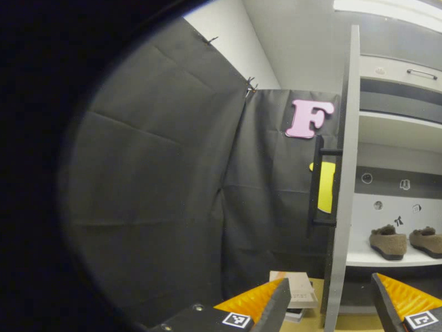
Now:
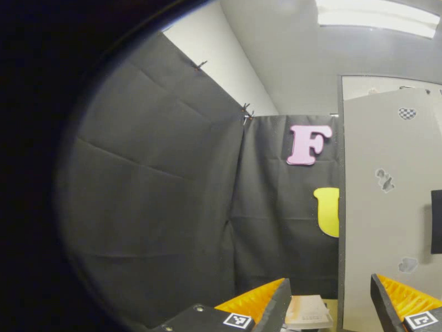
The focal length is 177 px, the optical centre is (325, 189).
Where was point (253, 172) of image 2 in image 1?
[250, 142]
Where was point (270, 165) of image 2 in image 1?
[269, 136]
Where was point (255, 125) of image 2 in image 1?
[257, 97]
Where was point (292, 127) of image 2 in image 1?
[294, 101]
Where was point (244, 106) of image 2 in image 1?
[248, 79]
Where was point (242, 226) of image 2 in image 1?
[234, 196]
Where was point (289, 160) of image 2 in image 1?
[287, 133]
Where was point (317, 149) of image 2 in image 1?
[318, 124]
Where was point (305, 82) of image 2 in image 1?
[312, 61]
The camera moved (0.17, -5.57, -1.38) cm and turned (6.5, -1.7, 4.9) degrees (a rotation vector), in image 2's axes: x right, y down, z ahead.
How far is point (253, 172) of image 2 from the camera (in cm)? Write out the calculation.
Same point in image 1: (250, 142)
Lens distortion: too large to triangulate
Depth by eye ≈ 114.4 cm
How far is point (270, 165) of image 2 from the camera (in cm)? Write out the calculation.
Same point in image 1: (269, 136)
Lens distortion: too large to triangulate
Depth by eye ≈ 117.4 cm
